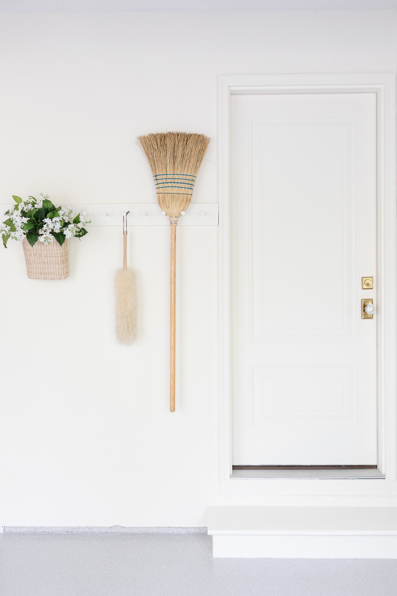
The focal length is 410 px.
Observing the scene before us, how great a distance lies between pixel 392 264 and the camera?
6.57ft

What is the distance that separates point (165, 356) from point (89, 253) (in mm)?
634

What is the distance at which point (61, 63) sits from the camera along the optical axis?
1972mm

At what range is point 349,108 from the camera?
2.04 meters

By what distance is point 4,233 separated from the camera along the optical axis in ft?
6.09

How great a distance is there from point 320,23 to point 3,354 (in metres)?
2.22

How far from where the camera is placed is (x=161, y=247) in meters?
2.02

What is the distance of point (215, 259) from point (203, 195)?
1.05 ft

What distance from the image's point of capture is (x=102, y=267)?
2.03m

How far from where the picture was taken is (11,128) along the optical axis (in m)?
1.99

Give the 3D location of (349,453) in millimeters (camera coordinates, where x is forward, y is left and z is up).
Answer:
(2109, -782, -804)

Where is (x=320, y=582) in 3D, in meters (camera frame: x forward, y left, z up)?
(1.70, -0.51, -1.18)

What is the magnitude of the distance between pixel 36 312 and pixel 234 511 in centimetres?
138

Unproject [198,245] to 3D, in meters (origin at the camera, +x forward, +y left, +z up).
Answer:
(2.02, 0.00, 0.26)

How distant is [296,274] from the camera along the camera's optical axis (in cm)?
208

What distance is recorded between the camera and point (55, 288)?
2031 millimetres

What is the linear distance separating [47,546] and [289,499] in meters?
1.19

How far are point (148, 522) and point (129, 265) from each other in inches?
50.8
